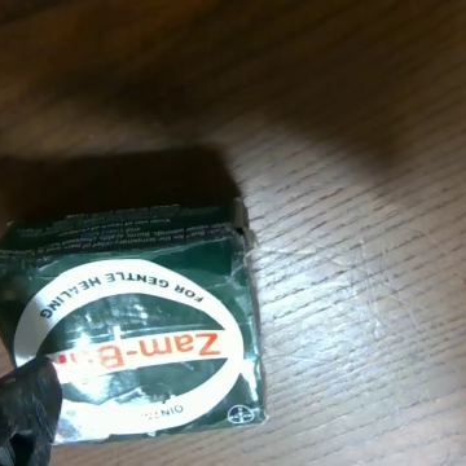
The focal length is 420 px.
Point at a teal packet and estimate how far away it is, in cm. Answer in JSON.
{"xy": [115, 289], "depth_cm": 9.8}
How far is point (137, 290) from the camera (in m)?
0.099
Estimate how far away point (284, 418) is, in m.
0.152
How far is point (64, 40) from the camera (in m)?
0.097
